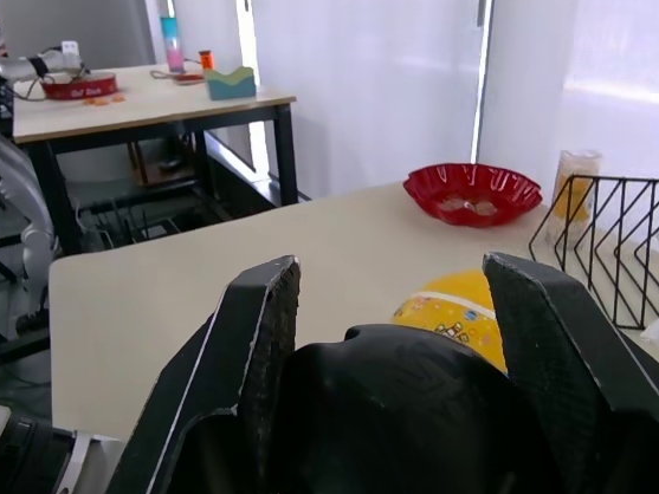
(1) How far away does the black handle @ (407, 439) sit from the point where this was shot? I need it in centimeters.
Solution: Roughly 6.3 centimeters from the viewpoint.
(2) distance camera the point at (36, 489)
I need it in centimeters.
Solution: About 28.0 centimeters.
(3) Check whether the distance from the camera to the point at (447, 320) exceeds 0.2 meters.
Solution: Yep
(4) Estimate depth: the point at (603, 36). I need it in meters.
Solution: Approximately 0.783 meters.
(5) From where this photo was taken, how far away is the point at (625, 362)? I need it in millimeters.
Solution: I'd say 60 millimeters.
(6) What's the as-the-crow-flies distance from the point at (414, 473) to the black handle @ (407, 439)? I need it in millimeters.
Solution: I'd say 4 millimeters.
